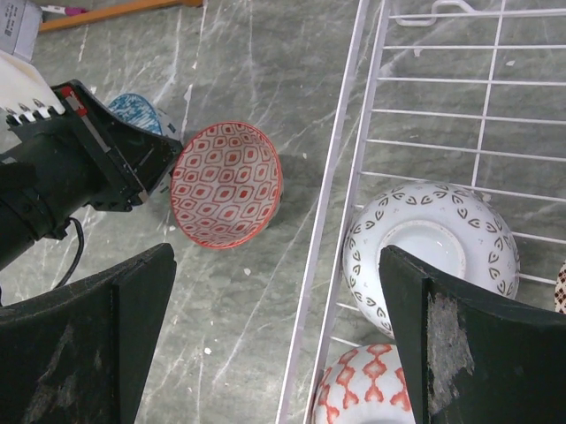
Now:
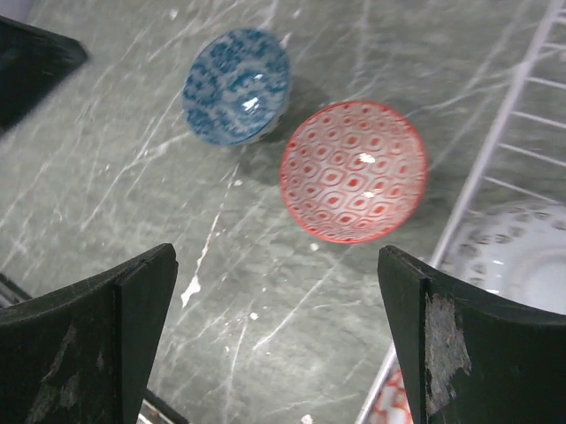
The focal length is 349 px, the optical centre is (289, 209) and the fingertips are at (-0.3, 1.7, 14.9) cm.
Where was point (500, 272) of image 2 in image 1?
[369, 255]
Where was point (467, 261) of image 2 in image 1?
[350, 251]
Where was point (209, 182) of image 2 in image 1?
[147, 233]
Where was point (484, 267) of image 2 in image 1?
[359, 253]
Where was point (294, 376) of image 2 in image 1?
[254, 401]
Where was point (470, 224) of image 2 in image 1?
[355, 218]
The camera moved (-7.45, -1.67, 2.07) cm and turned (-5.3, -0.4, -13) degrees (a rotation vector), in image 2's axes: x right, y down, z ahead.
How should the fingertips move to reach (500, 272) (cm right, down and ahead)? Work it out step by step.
In image 1: (369, 255)
Lens distortion: small
Corrected for the turn = (369, 255) rotated by (5.3, 0.4, 13) degrees = (362, 240)
Parallax in x = 362 − 500 = -138 px
Pixels from centre = 362 − 289 = 73 px
Depth = (focal length × move right − pixels from centre × move ahead) / parallax = (349 × (-7.45) − 73 × 2.07) / (-138) = (-2600.05 − 151.11) / (-138) = -2751.16 / (-138) = 19.9 cm
Right of the camera ≈ 12.2 cm
Down from the camera ≈ 3.6 cm
Offset = (right, down, depth) − fingertips = (12.2, 3.6, 19.9) − (-0.3, 1.7, 14.9) = (12.5, 1.9, 5.0) cm
Between the fingers? no
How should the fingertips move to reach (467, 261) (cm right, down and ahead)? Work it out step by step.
In image 1: (350, 251)
Lens distortion: small
Corrected for the turn = (350, 251) rotated by (5.3, 0.4, 13) degrees = (345, 232)
Parallax in x = 345 − 467 = -122 px
Pixels from centre = 345 − 289 = 56 px
Depth = (focal length × move right − pixels from centre × move ahead) / parallax = (349 × (-7.45) − 56 × 2.07) / (-122) = (-2600.05 − 115.92) / (-122) = -2715.97 / (-122) = 22.3 cm
Right of the camera = (x − centre x) × depth / focal length = (467 − 289) × 22.3 / 349 = 11.4 cm
Down from the camera = (y − centre y) × depth / focal length = (261 − 209) × 22.3 / 349 = 3.3 cm
Offset = (right, down, depth) − fingertips = (11.4, 3.3, 22.3) − (-0.3, 1.7, 14.9) = (11.7, 1.6, 7.4) cm
Between the fingers? no
